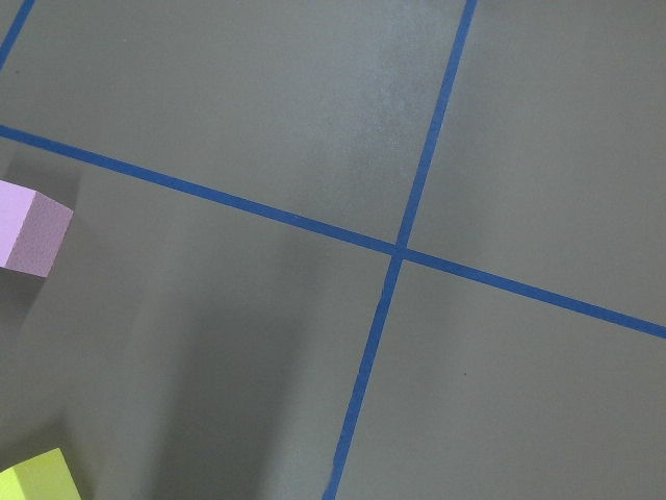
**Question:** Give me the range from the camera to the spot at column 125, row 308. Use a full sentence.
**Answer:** Seen from the camera, the spot at column 125, row 308 lies at a depth of 40.2 centimeters.

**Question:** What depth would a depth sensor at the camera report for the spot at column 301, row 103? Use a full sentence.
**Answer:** The camera is separated from the spot at column 301, row 103 by 44.1 centimeters.

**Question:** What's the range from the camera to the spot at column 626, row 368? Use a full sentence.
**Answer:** The camera's distance to the spot at column 626, row 368 comes out to 41.0 centimeters.

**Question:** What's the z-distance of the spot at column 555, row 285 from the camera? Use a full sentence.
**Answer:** From the lens, the spot at column 555, row 285 is about 42.0 centimeters away.

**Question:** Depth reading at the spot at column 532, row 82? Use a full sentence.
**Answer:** The estimated depth of the spot at column 532, row 82 from the camera is 45.4 centimeters.

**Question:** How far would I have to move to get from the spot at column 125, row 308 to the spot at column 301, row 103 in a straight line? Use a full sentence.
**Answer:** A string stretched from the spot at column 125, row 308 to the spot at column 301, row 103 would measure 23.7 centimeters.

